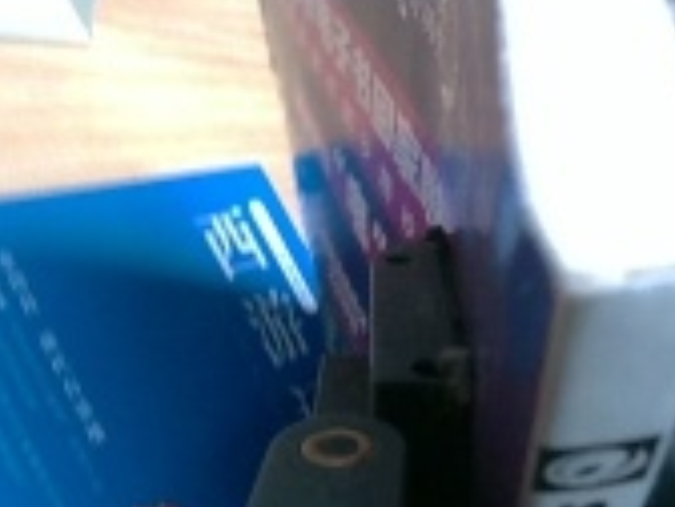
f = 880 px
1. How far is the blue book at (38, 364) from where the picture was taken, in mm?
224 millimeters
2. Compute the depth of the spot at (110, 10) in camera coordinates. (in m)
0.395 meters
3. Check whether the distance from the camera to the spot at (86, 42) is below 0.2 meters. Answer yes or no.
no
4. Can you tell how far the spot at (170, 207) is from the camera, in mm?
290 millimeters
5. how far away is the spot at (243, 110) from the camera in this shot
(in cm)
43.5 centimeters
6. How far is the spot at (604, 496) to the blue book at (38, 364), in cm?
19.0 centimeters
